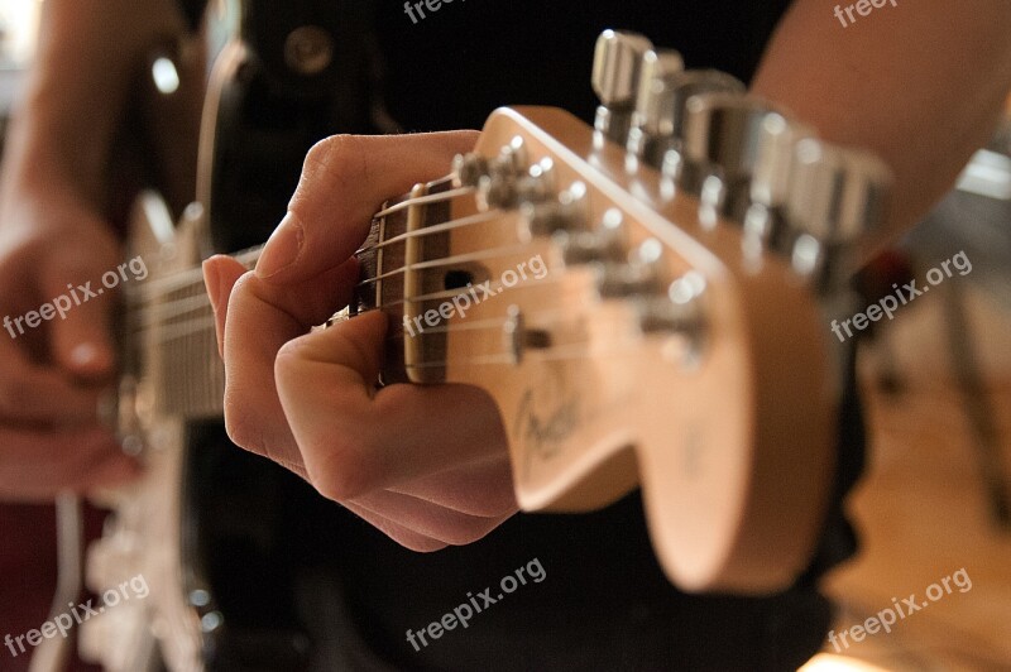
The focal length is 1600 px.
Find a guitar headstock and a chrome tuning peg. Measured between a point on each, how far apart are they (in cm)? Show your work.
Guitar headstock: at (643, 308), depth ~ 34.8 cm
Chrome tuning peg: at (833, 207), depth ~ 32.4 cm
Difference across the image ~ 4.1 cm
Depth difference = 34.8 - 32.4 = 2.4 cm
Total distance = sqrt(difference across the image**2 + depth difference**2) = sqrt(4.1**2 + 2.4**2) = 4.8 cm
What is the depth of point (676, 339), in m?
0.34
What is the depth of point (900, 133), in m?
0.46
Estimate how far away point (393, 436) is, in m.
0.44
